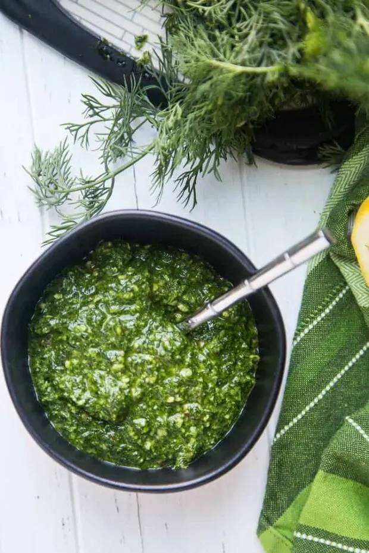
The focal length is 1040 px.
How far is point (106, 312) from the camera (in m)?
0.517
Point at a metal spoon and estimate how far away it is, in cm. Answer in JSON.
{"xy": [262, 278], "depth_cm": 47.3}
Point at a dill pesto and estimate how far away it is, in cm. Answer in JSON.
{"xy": [139, 357], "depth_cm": 51.2}
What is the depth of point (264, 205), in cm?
56.8
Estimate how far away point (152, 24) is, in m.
0.551
